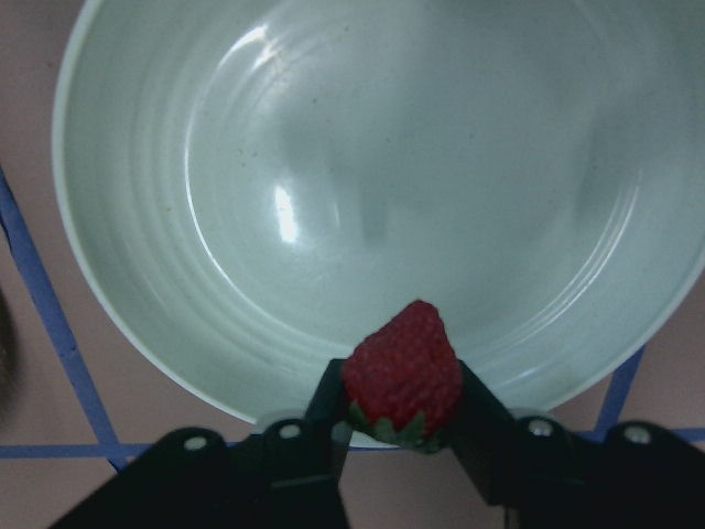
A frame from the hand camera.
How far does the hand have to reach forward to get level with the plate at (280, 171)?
0.017 metres

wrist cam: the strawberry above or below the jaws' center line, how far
Up: 0.018 metres

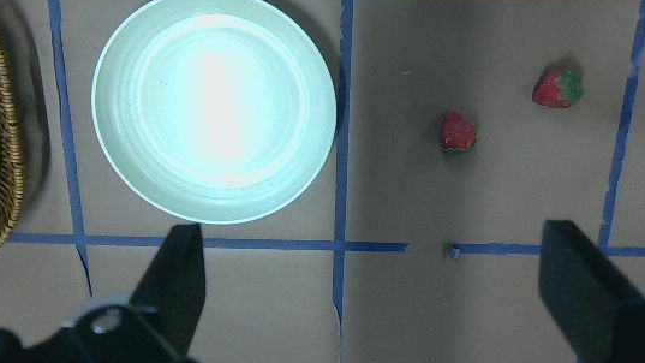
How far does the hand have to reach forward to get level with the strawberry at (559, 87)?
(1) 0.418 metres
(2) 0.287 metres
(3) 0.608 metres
2

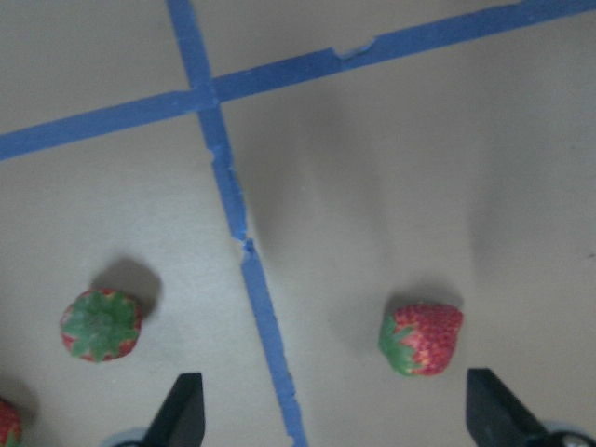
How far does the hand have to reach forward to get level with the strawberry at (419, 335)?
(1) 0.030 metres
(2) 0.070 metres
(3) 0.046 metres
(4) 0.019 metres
4

